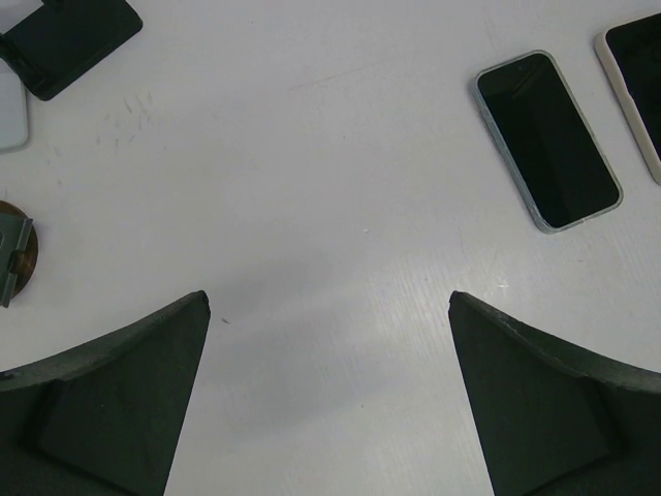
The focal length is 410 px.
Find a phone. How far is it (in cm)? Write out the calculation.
Position in the image: (568, 185)
Edge pixels: (506, 62), (585, 219)
Size in the image = √((585 − 506)² + (219 − 62)²) = 176 px
Physical size ≈ 14.8 cm
Depth = focal length × physical size / size in the image = 410 × 14.8 / 176 = 34.5 cm
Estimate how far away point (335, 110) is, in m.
0.348
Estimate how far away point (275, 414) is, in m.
0.313
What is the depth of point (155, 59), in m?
0.356
